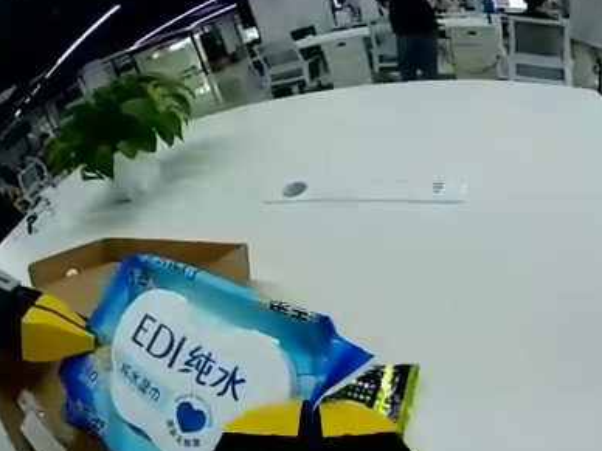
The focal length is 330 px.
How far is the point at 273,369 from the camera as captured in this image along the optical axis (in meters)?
0.123

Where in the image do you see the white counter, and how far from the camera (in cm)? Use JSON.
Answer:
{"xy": [557, 247], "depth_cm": 26.6}

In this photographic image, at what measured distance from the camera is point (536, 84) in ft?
2.154

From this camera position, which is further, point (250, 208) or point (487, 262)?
point (250, 208)

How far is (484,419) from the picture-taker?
6.82 inches

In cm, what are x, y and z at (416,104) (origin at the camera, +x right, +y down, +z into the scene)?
(25.8, -28.0, 67.5)

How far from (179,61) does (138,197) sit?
241.47 inches

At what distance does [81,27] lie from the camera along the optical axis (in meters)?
3.860

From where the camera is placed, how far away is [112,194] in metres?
0.839

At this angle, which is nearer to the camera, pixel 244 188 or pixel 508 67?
pixel 244 188

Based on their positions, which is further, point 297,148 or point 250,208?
point 297,148

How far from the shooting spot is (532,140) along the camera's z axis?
43.9cm

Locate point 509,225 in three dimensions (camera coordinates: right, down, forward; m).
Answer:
(0.233, -0.005, 0.312)

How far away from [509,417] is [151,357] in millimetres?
235

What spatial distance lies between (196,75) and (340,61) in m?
3.796

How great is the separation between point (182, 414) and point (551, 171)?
1.663ft

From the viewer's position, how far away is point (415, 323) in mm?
260

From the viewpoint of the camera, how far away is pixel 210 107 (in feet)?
16.025
